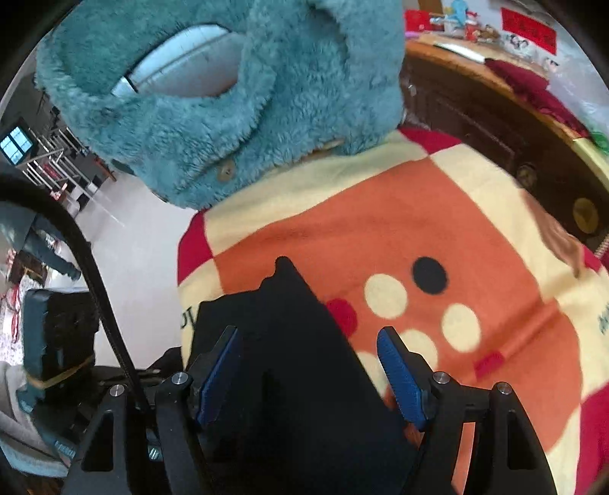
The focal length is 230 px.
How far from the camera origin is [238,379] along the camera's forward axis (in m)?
0.141

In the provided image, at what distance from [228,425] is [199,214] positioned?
23.3 centimetres

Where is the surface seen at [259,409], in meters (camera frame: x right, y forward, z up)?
(-0.030, 0.126, -0.087)

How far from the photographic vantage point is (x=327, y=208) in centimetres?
21.5

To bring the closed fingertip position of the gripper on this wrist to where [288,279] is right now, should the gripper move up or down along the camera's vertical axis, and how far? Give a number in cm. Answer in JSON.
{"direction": "up", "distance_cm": 3.0}

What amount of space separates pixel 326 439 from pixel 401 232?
164mm

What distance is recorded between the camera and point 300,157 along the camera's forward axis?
21.8cm

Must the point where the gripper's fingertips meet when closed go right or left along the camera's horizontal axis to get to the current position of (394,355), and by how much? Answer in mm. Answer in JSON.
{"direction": "right", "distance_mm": 37}

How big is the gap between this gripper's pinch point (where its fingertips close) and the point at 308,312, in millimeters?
24

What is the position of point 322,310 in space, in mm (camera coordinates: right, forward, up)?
(10, 149, -26)

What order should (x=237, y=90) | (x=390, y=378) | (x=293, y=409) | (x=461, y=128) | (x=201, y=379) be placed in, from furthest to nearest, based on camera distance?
(x=461, y=128), (x=237, y=90), (x=293, y=409), (x=390, y=378), (x=201, y=379)

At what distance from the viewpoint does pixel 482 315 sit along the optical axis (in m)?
0.135

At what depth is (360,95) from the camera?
173 millimetres

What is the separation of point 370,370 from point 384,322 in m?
0.035

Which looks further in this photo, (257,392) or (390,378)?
(257,392)

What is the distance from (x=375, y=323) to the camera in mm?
161

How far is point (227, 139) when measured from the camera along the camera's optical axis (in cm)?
18.8

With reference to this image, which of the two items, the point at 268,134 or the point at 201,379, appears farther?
the point at 268,134

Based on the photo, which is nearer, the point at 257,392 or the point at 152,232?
the point at 257,392

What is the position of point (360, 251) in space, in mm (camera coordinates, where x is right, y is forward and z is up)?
(44, 188, 15)

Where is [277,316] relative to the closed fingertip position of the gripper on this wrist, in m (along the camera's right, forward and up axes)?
(-0.021, 0.027, 0.005)

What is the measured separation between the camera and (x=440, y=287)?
15.5 cm

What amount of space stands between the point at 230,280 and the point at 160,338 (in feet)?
3.978

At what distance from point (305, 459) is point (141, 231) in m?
2.085

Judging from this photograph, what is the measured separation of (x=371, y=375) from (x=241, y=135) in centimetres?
23.1

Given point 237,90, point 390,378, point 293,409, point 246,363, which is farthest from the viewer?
point 237,90

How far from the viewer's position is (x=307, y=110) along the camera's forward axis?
18.3cm
